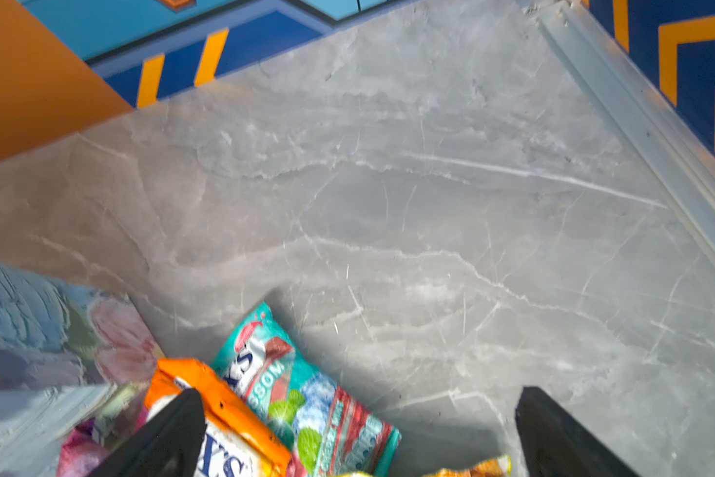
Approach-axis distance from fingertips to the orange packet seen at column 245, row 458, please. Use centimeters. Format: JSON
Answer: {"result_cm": 7}
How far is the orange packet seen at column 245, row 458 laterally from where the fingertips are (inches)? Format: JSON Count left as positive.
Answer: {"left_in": 3}
